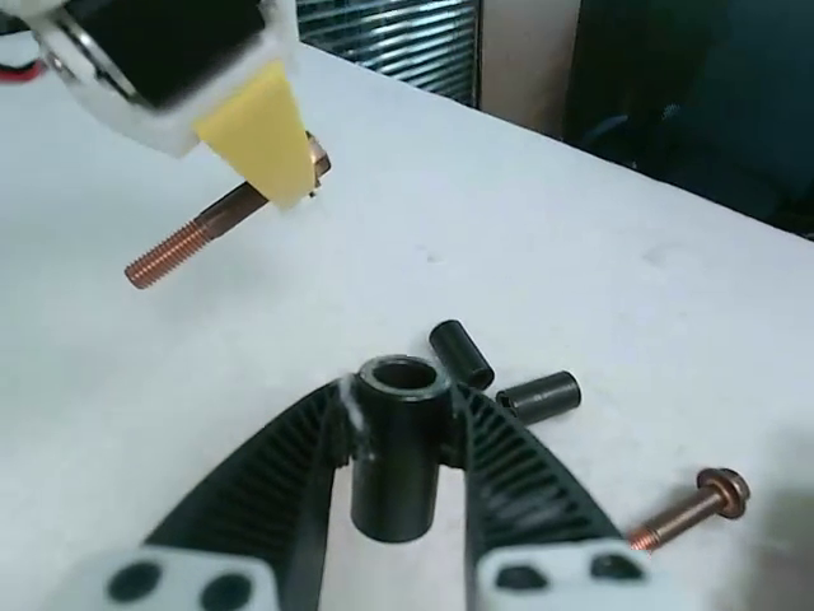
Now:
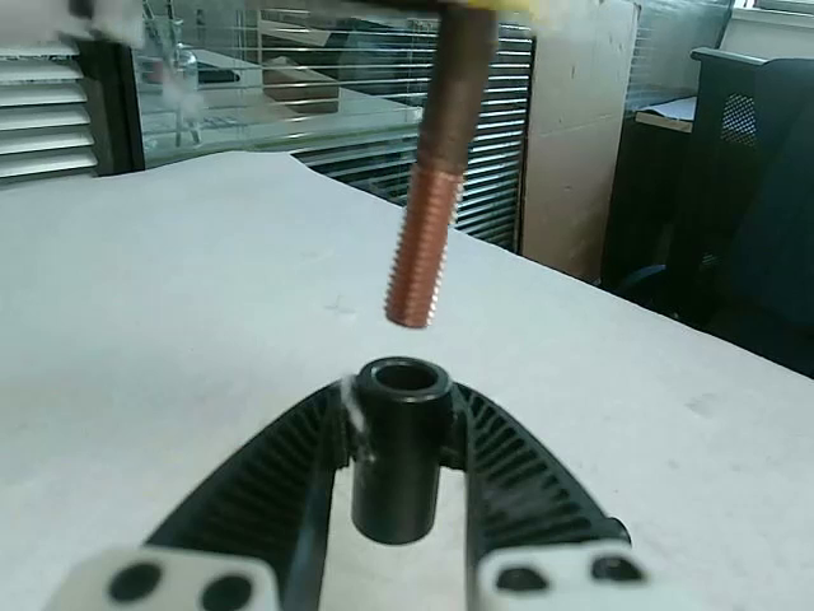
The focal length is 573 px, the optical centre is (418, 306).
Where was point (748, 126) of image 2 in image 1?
out of view
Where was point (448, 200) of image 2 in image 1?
moved
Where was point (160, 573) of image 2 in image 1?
on the gripper
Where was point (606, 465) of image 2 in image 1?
[555, 319]
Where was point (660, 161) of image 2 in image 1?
[626, 0]
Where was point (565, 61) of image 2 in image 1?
out of view
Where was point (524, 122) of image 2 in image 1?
out of view
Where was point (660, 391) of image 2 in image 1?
[613, 242]
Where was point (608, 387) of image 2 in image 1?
[560, 242]
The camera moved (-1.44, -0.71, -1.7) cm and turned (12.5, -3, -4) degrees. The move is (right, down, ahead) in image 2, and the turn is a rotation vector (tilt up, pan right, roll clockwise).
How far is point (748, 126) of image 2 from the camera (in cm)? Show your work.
In image 1: out of view, so can't triangulate
Estimated depth ~ 49.8 cm
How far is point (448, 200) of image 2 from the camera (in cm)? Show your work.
In image 1: it moved, so can't triangulate
Estimated depth ~ 9.5 cm
